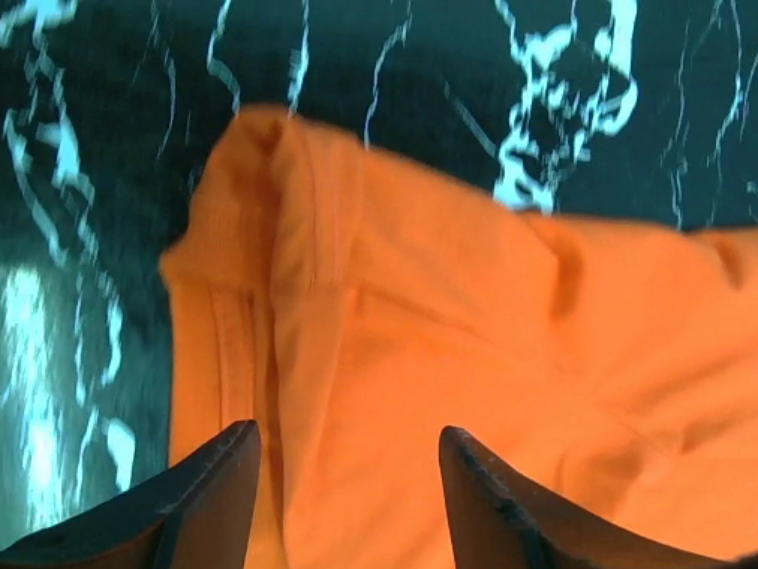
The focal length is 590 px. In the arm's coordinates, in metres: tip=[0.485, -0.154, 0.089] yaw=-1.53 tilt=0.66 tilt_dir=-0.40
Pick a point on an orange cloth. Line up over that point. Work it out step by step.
Orange cloth: pixel (363, 306)
Going straight down, the gripper lands at: (307, 387)
Error right in the picture ≈ 0.023 m
Error up in the picture ≈ 0.024 m
Picture right, in the arm's axes = (cos(yaw), sin(yaw)) = (cos(-1.53), sin(-1.53)) = (0.041, -0.999)
Picture up, in the arm's axes = (-sin(yaw), cos(yaw)) = (0.999, 0.041)
Move = error right × picture right + error up × picture up = 0.023 × (0.041, -0.999) + 0.024 × (0.999, 0.041) = (0.025, -0.022) m
Goal = tip + move = (0.485, -0.154) + (0.025, -0.022) = (0.510, -0.176) m
Distance to move = √(0.025² + (-0.022)²) = 0.033 m
Lined up before the move (within 0.02 m)? 0.033 ≥ 0.02, so no
